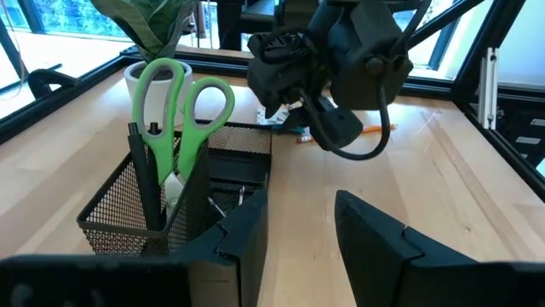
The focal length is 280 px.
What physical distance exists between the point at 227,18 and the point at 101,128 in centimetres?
59.5

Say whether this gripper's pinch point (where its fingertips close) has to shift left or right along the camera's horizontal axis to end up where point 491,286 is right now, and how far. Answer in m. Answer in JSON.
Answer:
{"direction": "right", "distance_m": 0.019}

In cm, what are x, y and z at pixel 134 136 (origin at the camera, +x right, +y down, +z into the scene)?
(-11.1, -1.6, 21.7)

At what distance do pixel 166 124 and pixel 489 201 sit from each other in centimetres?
38.9

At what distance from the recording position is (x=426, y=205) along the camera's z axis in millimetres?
340

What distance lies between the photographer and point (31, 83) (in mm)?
469

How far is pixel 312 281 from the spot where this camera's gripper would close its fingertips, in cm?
17.0

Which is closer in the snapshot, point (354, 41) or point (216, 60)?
point (354, 41)

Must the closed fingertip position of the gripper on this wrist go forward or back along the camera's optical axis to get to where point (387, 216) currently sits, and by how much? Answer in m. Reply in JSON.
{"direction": "back", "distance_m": 0.028}

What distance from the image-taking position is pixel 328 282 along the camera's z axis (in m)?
0.249

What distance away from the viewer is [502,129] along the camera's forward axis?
1.719 ft

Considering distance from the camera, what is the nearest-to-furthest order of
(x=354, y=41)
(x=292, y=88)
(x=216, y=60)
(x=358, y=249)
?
(x=358, y=249) < (x=354, y=41) < (x=292, y=88) < (x=216, y=60)

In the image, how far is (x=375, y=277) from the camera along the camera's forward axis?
0.235ft

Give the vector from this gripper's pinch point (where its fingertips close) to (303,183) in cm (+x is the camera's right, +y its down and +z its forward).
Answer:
(2.7, 1.6, 24.6)

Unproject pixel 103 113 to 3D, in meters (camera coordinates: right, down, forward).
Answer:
(-0.282, -0.069, 0.449)

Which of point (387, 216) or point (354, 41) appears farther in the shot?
point (354, 41)

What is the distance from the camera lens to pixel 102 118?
1.442 ft

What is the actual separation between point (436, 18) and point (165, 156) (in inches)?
20.03

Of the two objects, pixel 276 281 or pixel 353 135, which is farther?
pixel 353 135

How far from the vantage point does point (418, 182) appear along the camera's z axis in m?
0.372

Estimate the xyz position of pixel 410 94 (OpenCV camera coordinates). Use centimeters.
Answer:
(28.8, -13.1, 58.2)

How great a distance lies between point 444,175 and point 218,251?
1.345 ft

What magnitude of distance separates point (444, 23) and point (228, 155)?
0.438 m

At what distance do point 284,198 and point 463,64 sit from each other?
1.493ft

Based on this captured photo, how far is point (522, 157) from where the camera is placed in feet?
1.292

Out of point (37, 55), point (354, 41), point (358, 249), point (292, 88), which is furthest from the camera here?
point (37, 55)

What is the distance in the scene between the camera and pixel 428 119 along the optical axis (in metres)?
0.509
